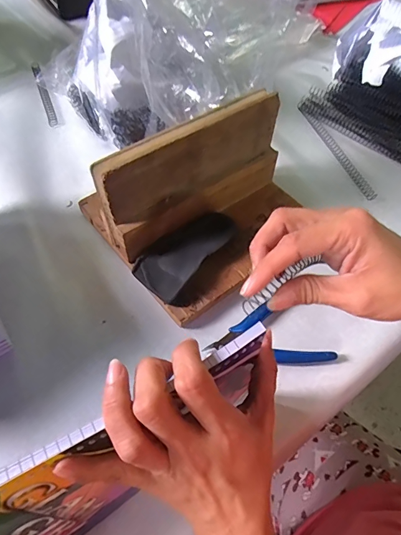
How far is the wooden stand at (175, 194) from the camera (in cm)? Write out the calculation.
Edge pixels: (98, 233), (279, 97)
True size: about 24.0 cm
Apparent size = sqrt((279 - 98)^2 + (233 - 97)^2) = 226 px
Focal length: about 370 px
Distance = focal length * true size / apparent size = 370 * 24.0 / 226 = 39.3 cm
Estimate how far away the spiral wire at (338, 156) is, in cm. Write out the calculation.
Edge pixels: (299, 103), (373, 199)
True size: about 17.3 cm
Apparent size = sqrt((373 - 299)^2 + (199 - 103)^2) = 121 px
Distance = focal length * true size / apparent size = 370 * 17.3 / 121 = 52.9 cm
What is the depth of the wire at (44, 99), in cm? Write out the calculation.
Edge pixels: (35, 64), (55, 126)
True size: about 10.1 cm
Apparent size = sqrt((55 - 35)^2 + (126 - 64)^2) = 65 px
Distance = focal length * true size / apparent size = 370 * 10.1 / 65 = 57.5 cm
